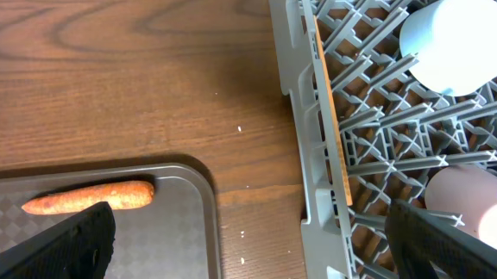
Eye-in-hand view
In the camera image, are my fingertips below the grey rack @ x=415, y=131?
yes
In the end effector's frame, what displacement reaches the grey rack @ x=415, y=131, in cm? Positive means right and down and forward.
[21.3, 8.3, 24.1]
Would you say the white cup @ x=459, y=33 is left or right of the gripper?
right
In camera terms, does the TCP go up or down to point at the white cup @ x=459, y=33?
up
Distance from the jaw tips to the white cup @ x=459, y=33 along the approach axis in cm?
23.0
